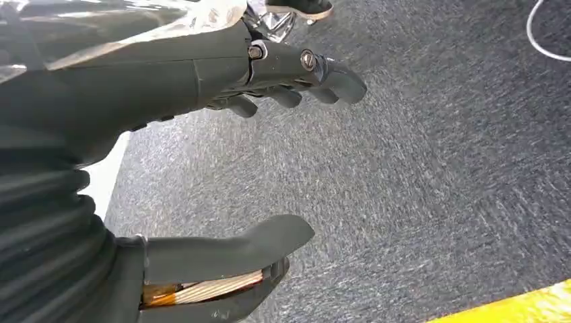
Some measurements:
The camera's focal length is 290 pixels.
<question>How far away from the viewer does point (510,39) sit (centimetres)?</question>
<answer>It's roughly 65.1 centimetres from the lens.</answer>
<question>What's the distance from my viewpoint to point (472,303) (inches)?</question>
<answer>It's about 19.0 inches away.</answer>
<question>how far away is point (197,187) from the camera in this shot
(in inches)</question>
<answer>Approximately 42.7 inches.</answer>
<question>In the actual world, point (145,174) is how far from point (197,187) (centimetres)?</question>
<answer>Roughly 45.9 centimetres in a straight line.</answer>
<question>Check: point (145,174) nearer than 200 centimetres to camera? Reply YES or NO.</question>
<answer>YES</answer>
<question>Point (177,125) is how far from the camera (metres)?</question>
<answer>Around 1.460 metres.</answer>
